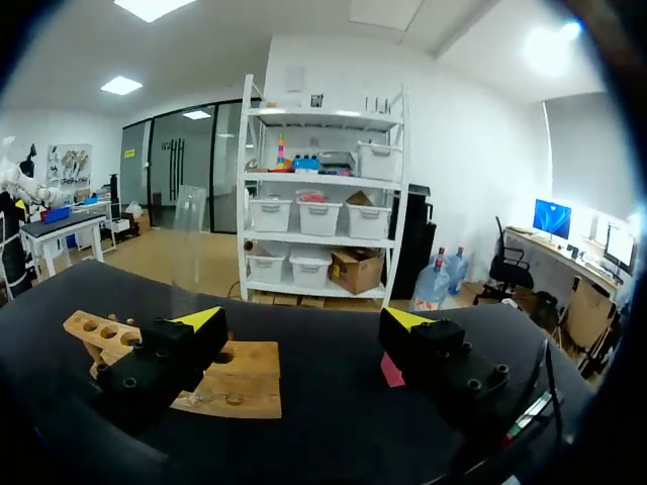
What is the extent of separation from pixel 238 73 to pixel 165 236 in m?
2.828

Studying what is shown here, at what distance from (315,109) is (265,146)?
687 mm

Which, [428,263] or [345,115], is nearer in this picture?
[345,115]

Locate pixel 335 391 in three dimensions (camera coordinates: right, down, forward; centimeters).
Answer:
(2.8, 17.4, 19.0)

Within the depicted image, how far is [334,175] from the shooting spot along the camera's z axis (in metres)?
1.385

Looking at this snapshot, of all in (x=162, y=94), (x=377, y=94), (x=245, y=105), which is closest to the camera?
(x=245, y=105)

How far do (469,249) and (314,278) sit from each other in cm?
171.0

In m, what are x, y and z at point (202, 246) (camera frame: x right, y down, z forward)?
(-1.512, 0.149, 2.747)

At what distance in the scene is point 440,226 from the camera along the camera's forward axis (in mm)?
1822

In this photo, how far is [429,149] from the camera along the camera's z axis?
164.3 centimetres

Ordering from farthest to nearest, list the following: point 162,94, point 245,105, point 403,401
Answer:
point 162,94 > point 245,105 > point 403,401

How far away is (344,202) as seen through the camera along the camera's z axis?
68.61 inches

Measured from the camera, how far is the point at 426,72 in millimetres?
1402

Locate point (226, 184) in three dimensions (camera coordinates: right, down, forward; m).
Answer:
(-1.303, -0.801, 3.114)

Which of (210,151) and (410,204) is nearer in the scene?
(410,204)

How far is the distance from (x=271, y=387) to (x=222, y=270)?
85.32 inches

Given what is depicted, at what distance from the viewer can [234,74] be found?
2.338 m

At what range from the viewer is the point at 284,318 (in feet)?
1.051

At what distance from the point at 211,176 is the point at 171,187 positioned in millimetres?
918

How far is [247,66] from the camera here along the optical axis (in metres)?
2.180

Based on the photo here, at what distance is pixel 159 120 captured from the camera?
2833mm

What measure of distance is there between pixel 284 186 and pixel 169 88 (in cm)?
314.5
